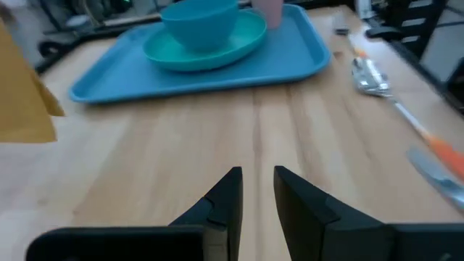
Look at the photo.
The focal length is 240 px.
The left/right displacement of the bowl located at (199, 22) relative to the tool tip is 2.7 in left.
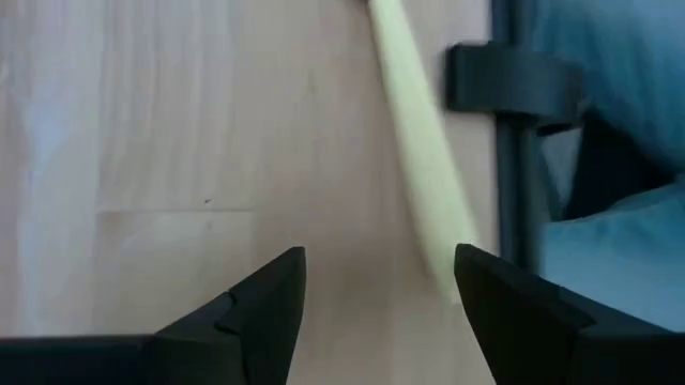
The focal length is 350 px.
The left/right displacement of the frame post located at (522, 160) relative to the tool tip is 2.5 in right.
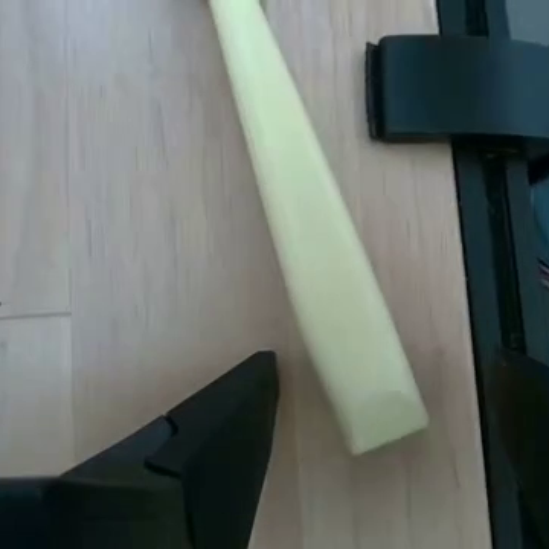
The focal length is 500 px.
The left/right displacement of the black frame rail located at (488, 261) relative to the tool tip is 1.1 in right.
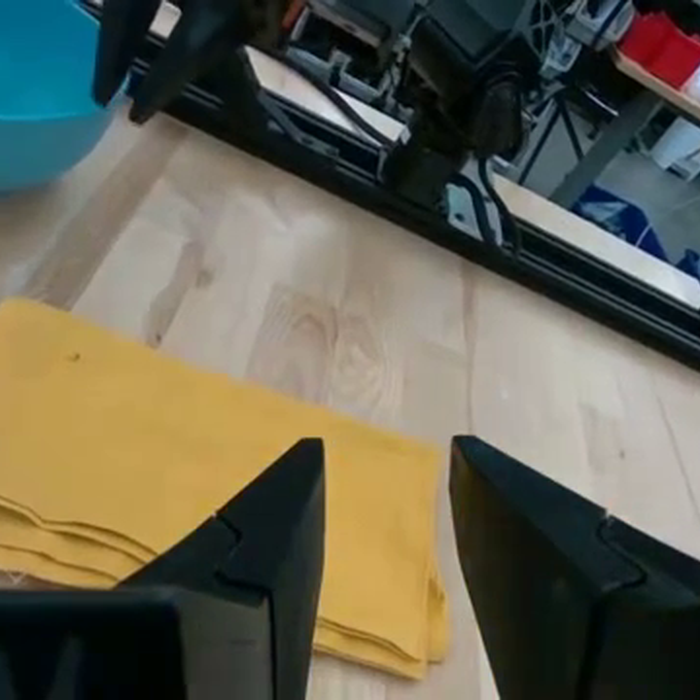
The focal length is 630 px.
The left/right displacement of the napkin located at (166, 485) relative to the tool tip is 3.0 in left.
